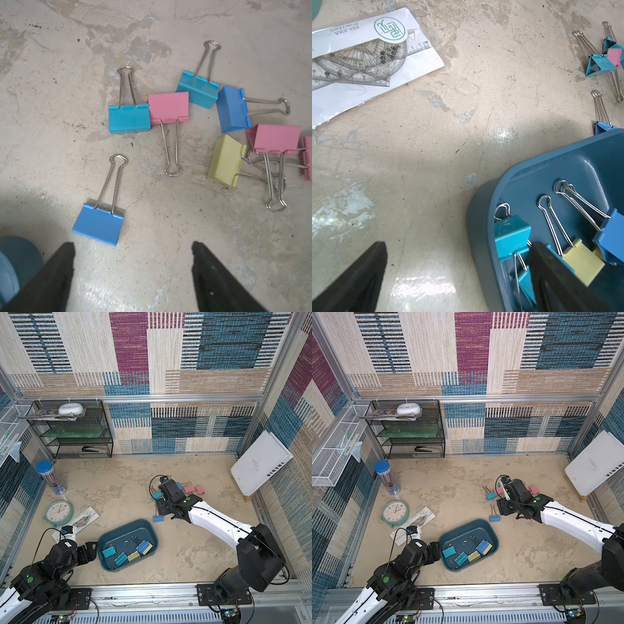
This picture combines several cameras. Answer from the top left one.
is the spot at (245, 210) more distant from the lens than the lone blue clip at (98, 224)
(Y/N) Y
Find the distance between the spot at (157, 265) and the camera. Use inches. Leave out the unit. 8.2
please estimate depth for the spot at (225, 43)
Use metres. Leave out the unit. 0.275
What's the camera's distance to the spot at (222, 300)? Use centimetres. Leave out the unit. 7.0
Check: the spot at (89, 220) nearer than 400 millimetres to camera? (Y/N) Y
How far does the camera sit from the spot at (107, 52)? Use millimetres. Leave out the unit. 250
